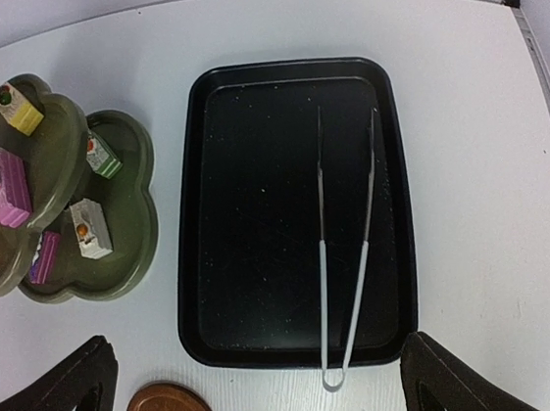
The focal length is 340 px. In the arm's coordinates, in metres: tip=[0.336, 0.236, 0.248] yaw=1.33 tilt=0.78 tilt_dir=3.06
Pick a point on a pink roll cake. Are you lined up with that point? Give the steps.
Pink roll cake: pixel (3, 178)
Going straight down, the gripper lands at: (296, 312)
Error right in the picture ≈ -0.236 m
Error up in the picture ≈ 0.104 m
Picture right, in the arm's axes = (cos(yaw), sin(yaw)) = (cos(1.33), sin(1.33)) = (0.238, 0.971)
Picture up, in the arm's axes = (-sin(yaw), cos(yaw)) = (-0.971, 0.238)
Move = error right × picture right + error up × picture up = -0.236 × (0.238, 0.971) + 0.104 × (-0.971, 0.238) = (-0.157, -0.204) m
Goal = tip + move = (0.336, 0.236) + (-0.157, -0.204) = (0.179, 0.032) m
Distance to move = √((-0.157)² + (-0.204)²) = 0.257 m
Lined up (within 0.02 m)? 0.257 ≥ 0.02, so no
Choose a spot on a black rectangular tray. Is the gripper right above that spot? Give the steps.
Black rectangular tray: pixel (249, 266)
Going straight down, the gripper lands at: (296, 312)
Error right in the picture ≈ -0.049 m
Error up in the picture ≈ 0.050 m
Picture right, in the arm's axes = (cos(yaw), sin(yaw)) = (cos(1.33), sin(1.33)) = (0.238, 0.971)
Picture up, in the arm's axes = (-sin(yaw), cos(yaw)) = (-0.971, 0.238)
Move = error right × picture right + error up × picture up = -0.049 × (0.238, 0.971) + 0.050 × (-0.971, 0.238) = (-0.060, -0.036) m
Goal = tip + move = (0.336, 0.236) + (-0.060, -0.036) = (0.276, 0.200) m
Distance to move = √((-0.060)² + (-0.036)²) = 0.070 m
Lined up (within 0.02 m)? 0.070 ≥ 0.02, so no
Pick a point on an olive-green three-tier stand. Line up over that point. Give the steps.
Olive-green three-tier stand: pixel (62, 178)
Going straight down, the gripper lands at: (296, 312)
Error right in the picture ≈ -0.177 m
Error up in the picture ≈ 0.106 m
Picture right, in the arm's axes = (cos(yaw), sin(yaw)) = (cos(1.33), sin(1.33)) = (0.238, 0.971)
Picture up, in the arm's axes = (-sin(yaw), cos(yaw)) = (-0.971, 0.238)
Move = error right × picture right + error up × picture up = -0.177 × (0.238, 0.971) + 0.106 × (-0.971, 0.238) = (-0.145, -0.147) m
Goal = tip + move = (0.336, 0.236) + (-0.145, -0.147) = (0.191, 0.089) m
Distance to move = √((-0.145)² + (-0.147)²) = 0.206 m
Lined up before the move (within 0.02 m)? 0.206 ≥ 0.02, so no
